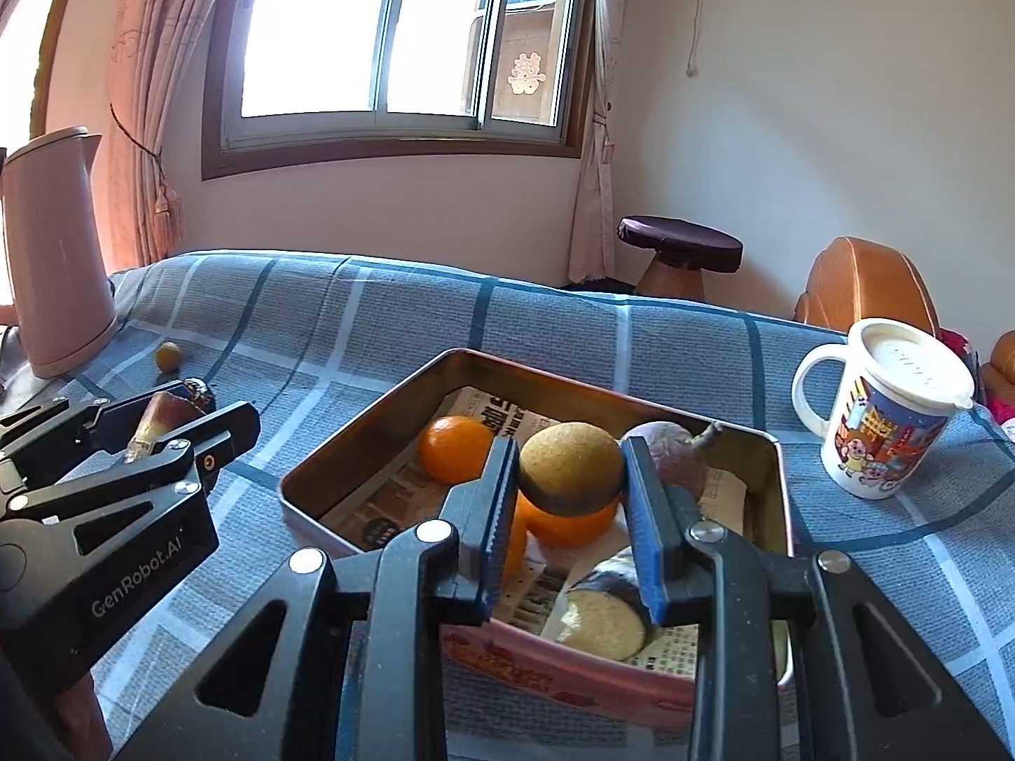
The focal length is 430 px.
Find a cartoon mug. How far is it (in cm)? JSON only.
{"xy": [904, 385], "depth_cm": 18.4}
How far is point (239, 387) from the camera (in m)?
0.250
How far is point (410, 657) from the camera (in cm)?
4.6
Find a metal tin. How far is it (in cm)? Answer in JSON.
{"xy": [539, 666], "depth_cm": 10.6}
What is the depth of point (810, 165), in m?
1.867
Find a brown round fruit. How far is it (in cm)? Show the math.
Pixel: (574, 464)
Edges: (520, 469), (623, 469)
Size in pixels = 623 - 520 = 103 px
Actual size ≈ 2.7 cm
Depth = focal length × actual size / size in pixels = 430 × 2.7 / 103 = 11.3 cm
